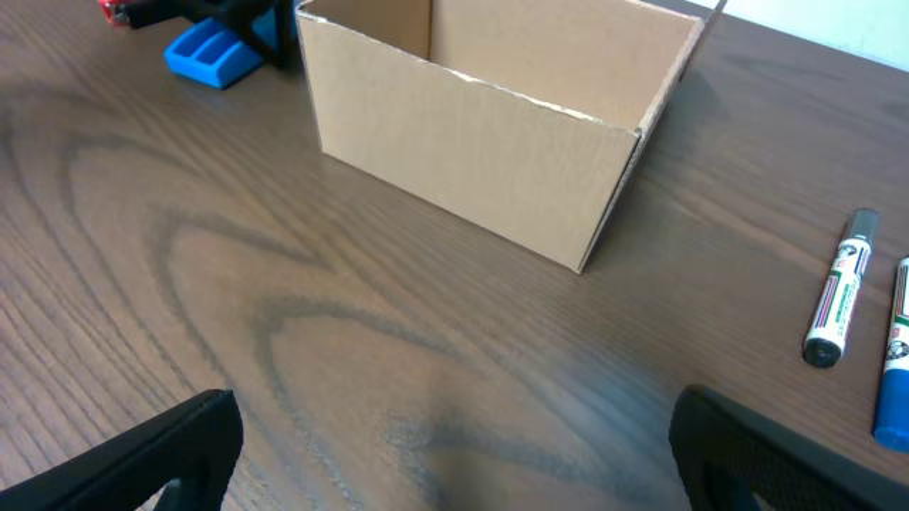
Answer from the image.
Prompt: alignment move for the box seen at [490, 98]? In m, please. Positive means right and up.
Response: (+0.02, +0.05)

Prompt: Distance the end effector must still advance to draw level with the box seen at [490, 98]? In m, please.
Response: 0.15

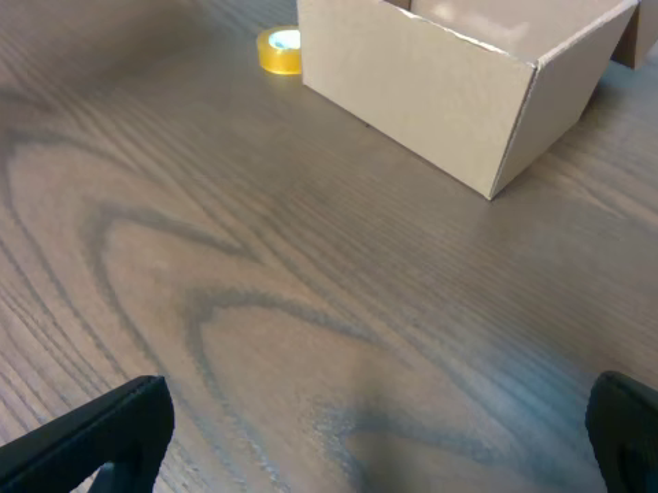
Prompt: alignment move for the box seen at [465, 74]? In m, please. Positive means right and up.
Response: (+0.05, +0.05)

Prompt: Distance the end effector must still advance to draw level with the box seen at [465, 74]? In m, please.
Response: 0.21

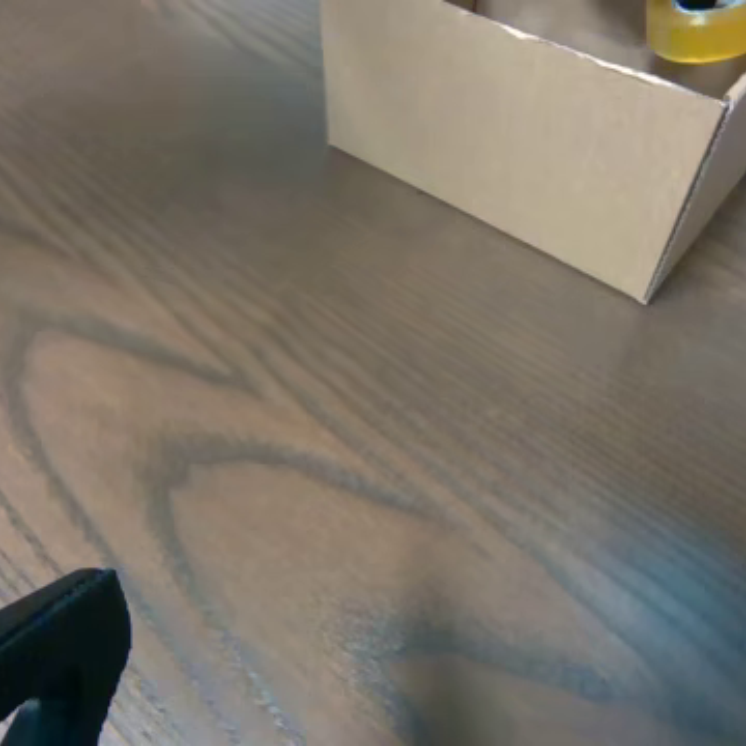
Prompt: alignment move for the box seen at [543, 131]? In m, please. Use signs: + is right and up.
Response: (+0.04, +0.05)

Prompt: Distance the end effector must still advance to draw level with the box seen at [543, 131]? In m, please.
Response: 0.22

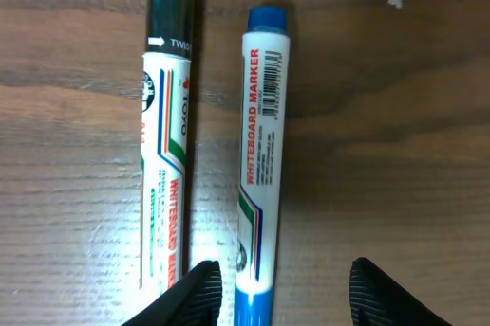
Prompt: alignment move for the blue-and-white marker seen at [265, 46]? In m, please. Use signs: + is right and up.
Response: (-0.01, +0.07)

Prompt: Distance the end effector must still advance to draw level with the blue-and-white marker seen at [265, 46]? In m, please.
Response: 0.04

